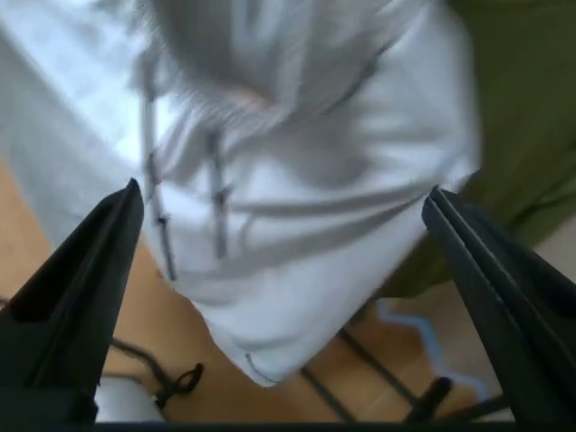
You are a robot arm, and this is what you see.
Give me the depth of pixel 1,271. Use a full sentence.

Relative to the camera, pixel 1,271 sits at a depth of 103.6 centimetres.

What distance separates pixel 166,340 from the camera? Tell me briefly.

The camera is separated from pixel 166,340 by 100.8 centimetres.

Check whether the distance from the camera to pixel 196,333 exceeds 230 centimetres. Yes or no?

no

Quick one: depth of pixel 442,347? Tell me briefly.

The camera depth at pixel 442,347 is 108.7 centimetres.

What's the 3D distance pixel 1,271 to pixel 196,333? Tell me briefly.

The estimated distance from pixel 196,333 to pixel 1,271 is 58.6 centimetres.

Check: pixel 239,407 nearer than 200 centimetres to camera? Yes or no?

yes

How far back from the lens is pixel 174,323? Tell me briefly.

The distance from the camera to pixel 174,323 is 103.3 centimetres.

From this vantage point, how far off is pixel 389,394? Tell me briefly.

The camera sees pixel 389,394 at a depth of 100.7 centimetres.

